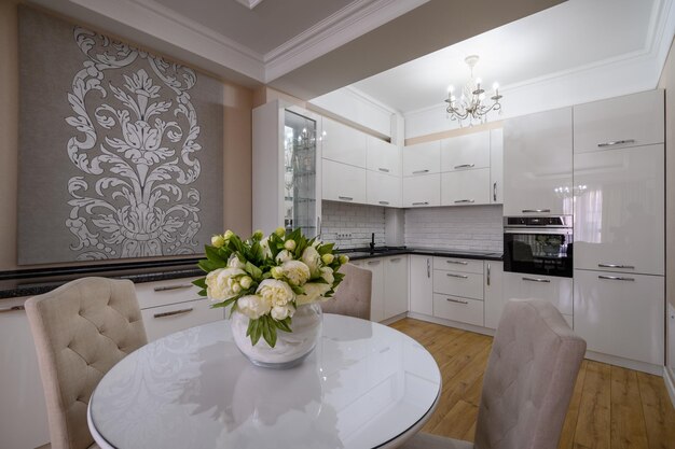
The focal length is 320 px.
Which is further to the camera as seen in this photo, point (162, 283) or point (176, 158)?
point (176, 158)

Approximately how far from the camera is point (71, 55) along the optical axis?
2.03 meters

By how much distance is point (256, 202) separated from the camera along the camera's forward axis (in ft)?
9.96

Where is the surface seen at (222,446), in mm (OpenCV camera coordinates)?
(-233, 450, 654)

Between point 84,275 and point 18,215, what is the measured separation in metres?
0.48

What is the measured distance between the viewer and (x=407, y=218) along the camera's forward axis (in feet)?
15.9

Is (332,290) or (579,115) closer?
(332,290)

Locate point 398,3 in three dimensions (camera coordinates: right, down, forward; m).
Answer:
(0.38, -1.39, 2.03)

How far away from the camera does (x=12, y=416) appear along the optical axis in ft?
4.96

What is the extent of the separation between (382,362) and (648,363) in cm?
301

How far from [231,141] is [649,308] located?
3.85m

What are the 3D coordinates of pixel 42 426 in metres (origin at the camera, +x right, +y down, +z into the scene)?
(-1.45, 1.00, 1.59)

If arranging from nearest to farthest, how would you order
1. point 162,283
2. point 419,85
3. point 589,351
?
point 162,283, point 589,351, point 419,85

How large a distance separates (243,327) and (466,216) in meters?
3.84

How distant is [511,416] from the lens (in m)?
0.90

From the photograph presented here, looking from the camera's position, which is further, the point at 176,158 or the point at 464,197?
the point at 464,197

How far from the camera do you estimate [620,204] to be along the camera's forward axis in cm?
279

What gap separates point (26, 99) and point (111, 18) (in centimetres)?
71

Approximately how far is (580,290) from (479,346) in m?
1.07

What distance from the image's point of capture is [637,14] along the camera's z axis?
99.9 inches

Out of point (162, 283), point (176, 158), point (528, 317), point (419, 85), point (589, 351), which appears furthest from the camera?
point (419, 85)

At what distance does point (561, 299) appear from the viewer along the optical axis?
10.1 ft

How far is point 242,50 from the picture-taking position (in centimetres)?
274
